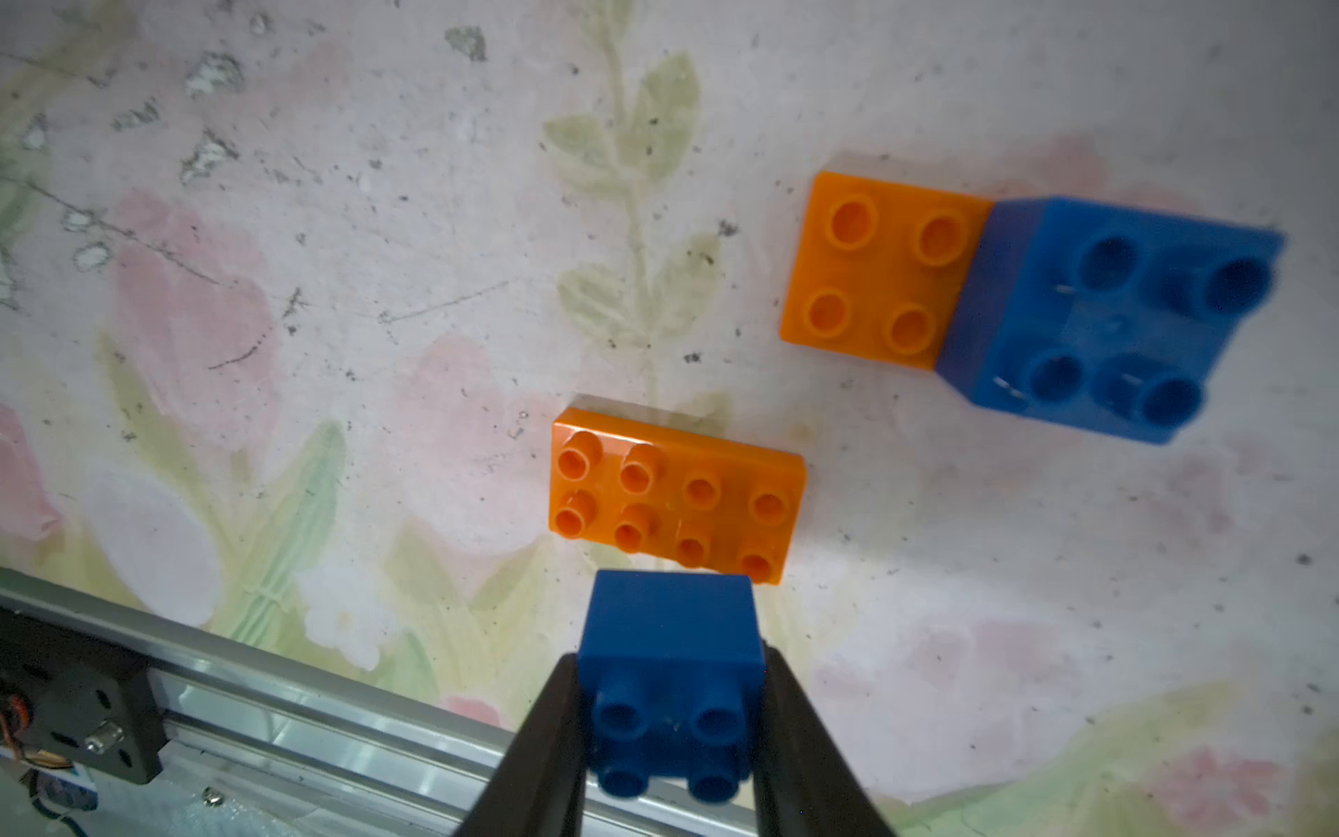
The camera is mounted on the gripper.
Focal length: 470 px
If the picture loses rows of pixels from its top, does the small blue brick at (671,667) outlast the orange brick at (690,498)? Yes
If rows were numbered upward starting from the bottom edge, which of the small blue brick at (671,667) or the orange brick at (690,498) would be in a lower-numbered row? The small blue brick
